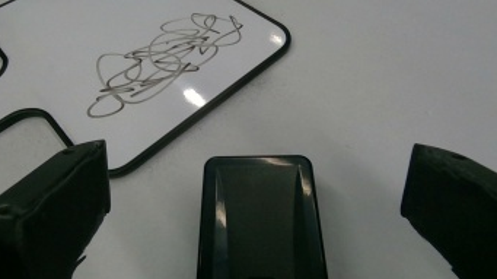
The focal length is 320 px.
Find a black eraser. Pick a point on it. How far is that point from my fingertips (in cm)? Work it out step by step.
Where the fingertips would meet: pixel (247, 146), depth: about 11.2 cm
Black eraser: pixel (257, 231), depth: about 12.7 cm
Ahead = object depth - fingertip depth = 12.7 - 11.2 = 1.5 cm
Right of the fingertips: about 0.5 cm
Down from the fingertips: about 3.5 cm
Distance = sqrt(ahead^2 + right^2 + down^2) = sqrt(1.5^2 + 0.5^2 + 3.5^2) = 3.8 cm
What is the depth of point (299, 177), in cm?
13.8
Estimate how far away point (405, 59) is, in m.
0.210
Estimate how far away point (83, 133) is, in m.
0.186
